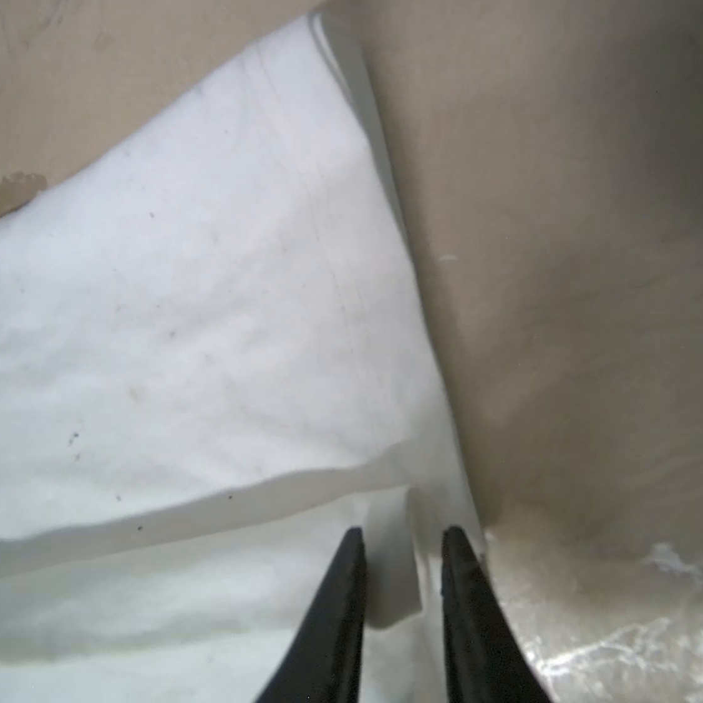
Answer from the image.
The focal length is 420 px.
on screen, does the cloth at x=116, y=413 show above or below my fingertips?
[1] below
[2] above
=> 2
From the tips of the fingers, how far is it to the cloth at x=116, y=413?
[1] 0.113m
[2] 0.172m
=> 1
